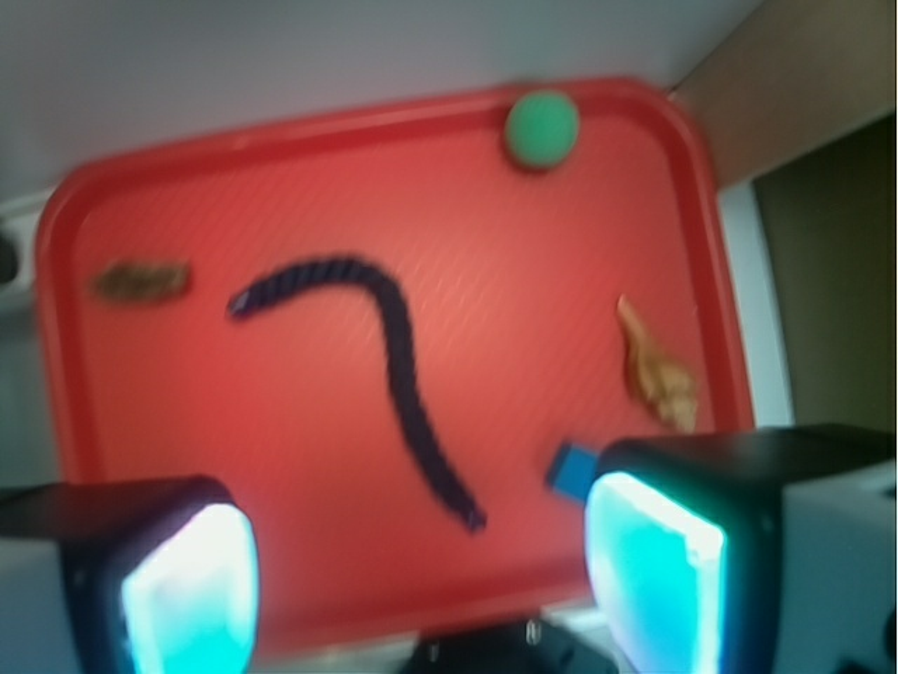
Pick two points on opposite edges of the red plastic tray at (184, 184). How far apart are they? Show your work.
True span ≈ 40.0 cm
Edge pixels: (55, 427), (735, 310)
Span in pixels = √((735 - 55)² + (427 - 310)²) = 690 px
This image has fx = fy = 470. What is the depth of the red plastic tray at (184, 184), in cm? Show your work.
Depth = focal length × true span / span in pixels = 470 × 40.0 / 690 = 27.2 cm
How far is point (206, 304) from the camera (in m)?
0.27
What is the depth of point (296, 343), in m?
0.27
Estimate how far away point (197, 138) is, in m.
0.26
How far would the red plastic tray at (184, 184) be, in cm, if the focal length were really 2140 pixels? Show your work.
Depth = focal length × true span / span in pixels = 2140 × 40.0 / 690 = 124.1 cm
